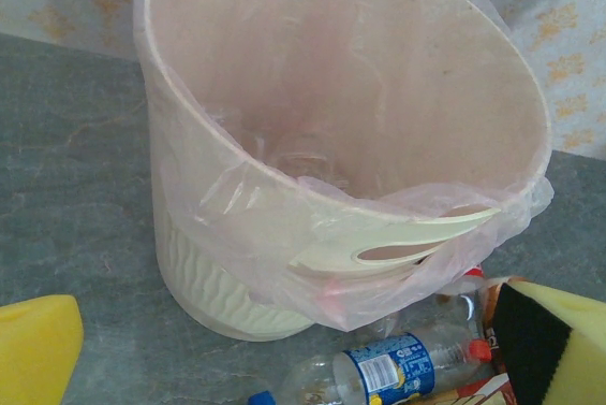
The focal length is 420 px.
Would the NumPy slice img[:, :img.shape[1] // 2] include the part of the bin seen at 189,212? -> Yes.
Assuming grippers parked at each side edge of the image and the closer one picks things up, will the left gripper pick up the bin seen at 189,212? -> Yes.
